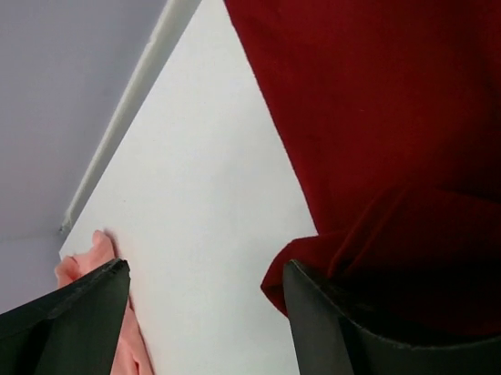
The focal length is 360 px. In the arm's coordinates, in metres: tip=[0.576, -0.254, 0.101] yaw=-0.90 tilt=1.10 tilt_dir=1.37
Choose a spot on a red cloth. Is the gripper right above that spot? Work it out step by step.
Red cloth: at (383, 91)
Where the gripper would land: (310, 241)
Error right in the picture ≈ 0.043 m
Error up in the picture ≈ 0.069 m
Picture right, in the arm's axes = (cos(yaw), sin(yaw)) = (cos(-0.90), sin(-0.90)) = (0.622, -0.783)
Picture up, in the arm's axes = (-sin(yaw), cos(yaw)) = (0.783, 0.622)
Move = error right * picture right + error up * picture up = 0.043 * (0.622, -0.783) + 0.069 * (0.783, 0.622) = (0.081, 0.009) m
New position = tip + move = (0.576, -0.254) + (0.081, 0.009) = (0.657, -0.245) m
Distance to move = sqrt(0.081^2 + 0.009^2) = 0.081 m
Lined up (within 0.02 m)? 0.081 >= 0.02, so no
